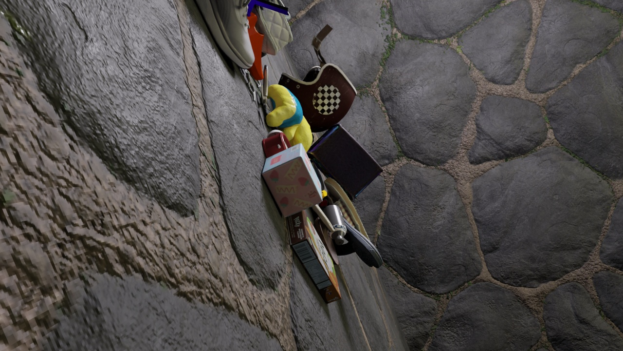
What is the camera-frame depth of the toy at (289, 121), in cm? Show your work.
Opposite edges: (277, 84), (306, 150)
True size across the view ≈ 18.3 cm
Size in the image = √((306 − 277)² + (150 − 84)²) = 72 px
Focal length ≈ 450 px
Distance = focal length × true size ÷ size in the image = 450 × 18.3 ÷ 72 = 114.4 cm
